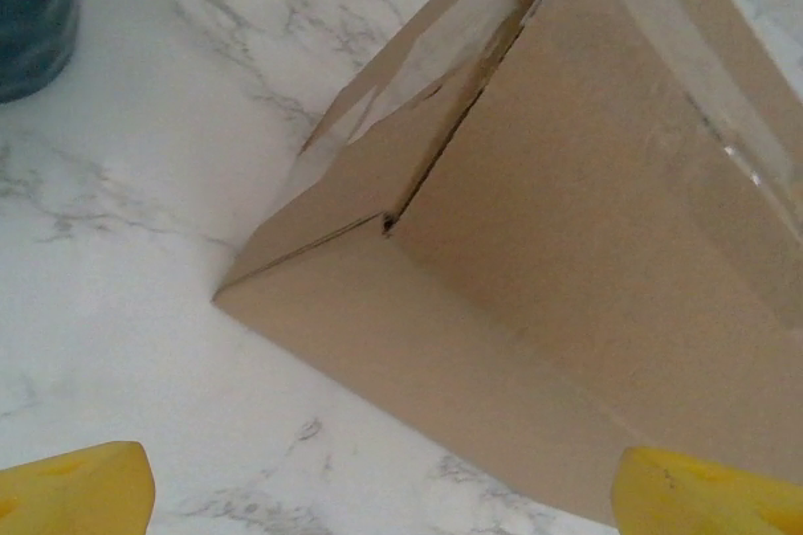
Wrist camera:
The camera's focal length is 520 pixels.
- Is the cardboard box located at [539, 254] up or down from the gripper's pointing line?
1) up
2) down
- 1)
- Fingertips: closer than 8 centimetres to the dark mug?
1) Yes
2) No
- 2)
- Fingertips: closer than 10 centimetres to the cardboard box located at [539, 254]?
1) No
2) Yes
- 2)
